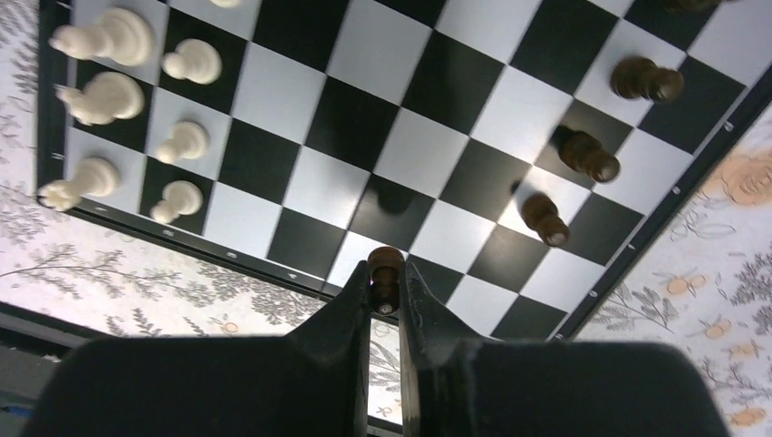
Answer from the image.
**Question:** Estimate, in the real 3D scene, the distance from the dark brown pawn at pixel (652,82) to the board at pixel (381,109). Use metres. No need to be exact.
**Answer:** Close to 0.10 metres.

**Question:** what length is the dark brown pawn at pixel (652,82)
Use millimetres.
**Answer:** Maybe 26 millimetres.

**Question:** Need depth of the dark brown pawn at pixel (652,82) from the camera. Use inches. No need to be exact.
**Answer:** It's 5 inches away.

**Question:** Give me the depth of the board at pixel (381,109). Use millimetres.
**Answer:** 163 millimetres, roughly.

